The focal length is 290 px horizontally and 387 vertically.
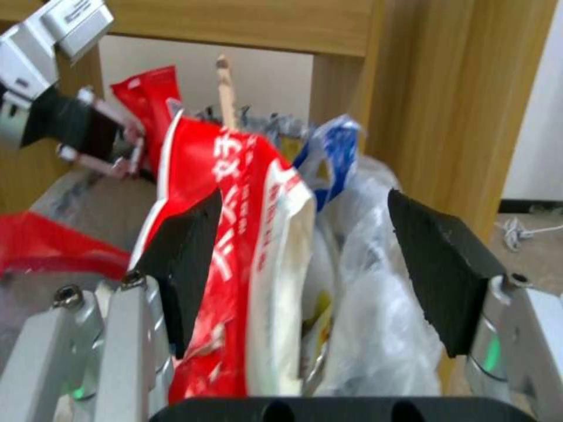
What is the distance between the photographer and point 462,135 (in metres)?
0.391

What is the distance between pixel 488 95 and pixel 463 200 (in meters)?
0.104

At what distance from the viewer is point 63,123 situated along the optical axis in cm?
19.8

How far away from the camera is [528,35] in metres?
0.297

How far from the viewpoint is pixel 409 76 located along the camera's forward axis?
1.667ft

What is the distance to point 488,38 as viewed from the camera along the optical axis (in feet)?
1.138

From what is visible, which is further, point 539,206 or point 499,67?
point 539,206

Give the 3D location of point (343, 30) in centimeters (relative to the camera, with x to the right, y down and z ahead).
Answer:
(8.5, -18.7, 39.9)

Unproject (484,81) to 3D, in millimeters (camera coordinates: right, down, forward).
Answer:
(251, -118, 353)

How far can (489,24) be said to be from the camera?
34.6cm

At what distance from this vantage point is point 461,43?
1.286ft

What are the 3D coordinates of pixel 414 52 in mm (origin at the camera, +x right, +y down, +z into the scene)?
(228, -203, 495)

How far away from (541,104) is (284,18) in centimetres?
113.1

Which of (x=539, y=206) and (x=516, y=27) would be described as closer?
(x=516, y=27)

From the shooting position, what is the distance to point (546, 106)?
102.8cm

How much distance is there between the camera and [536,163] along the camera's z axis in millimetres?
1090

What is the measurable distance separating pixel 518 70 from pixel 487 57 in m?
0.049

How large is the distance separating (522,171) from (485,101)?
1.004m

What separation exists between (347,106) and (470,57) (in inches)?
7.37

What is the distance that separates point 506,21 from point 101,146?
1.401ft
